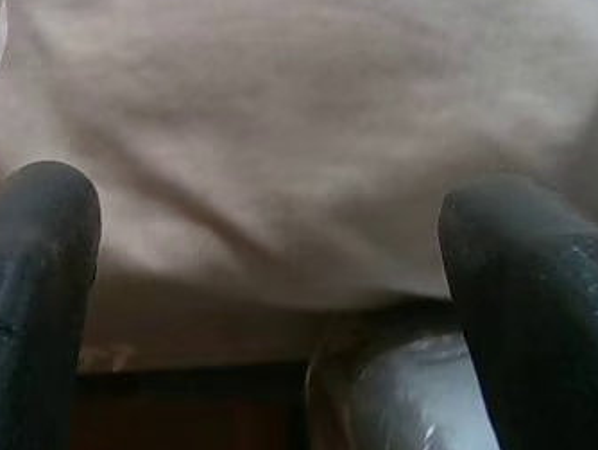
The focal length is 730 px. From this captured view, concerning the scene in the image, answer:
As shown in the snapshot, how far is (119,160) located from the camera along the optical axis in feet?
0.57

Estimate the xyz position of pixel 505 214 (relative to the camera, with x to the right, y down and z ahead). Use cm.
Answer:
(2.4, -0.2, 9.0)

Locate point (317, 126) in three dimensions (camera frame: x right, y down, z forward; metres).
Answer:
(0.004, -0.023, 0.172)

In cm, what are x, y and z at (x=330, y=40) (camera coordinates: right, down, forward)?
(0.7, -4.4, 17.2)

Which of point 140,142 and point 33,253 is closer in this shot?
point 33,253

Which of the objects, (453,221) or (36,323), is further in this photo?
(453,221)

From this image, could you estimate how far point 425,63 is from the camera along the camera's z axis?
172 mm

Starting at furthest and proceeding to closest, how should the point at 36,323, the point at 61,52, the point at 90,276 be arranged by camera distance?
the point at 61,52
the point at 90,276
the point at 36,323

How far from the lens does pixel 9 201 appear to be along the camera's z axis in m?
0.09

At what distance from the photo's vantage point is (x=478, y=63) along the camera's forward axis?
0.566ft

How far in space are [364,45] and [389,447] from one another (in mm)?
98

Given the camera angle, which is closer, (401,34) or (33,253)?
(33,253)

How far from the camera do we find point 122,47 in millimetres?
172

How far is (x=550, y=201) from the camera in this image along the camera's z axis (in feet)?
0.30

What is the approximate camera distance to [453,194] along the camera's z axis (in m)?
0.10

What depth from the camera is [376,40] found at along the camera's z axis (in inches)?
6.79

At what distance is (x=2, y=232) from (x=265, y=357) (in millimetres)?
154

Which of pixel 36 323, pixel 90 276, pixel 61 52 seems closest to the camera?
pixel 36 323

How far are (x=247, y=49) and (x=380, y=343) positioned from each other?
0.285 ft

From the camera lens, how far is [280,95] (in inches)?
6.77

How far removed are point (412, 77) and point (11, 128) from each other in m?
0.10

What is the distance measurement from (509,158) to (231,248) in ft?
0.22

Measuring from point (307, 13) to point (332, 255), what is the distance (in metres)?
0.06
